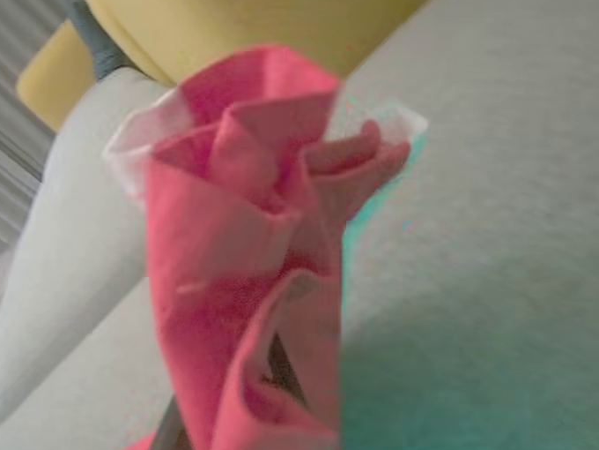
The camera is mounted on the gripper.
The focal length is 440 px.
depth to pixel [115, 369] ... 0.261 metres
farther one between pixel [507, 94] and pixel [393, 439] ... pixel [507, 94]
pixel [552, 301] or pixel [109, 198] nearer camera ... pixel [552, 301]
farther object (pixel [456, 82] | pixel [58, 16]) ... pixel [58, 16]
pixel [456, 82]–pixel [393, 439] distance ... 0.190 metres
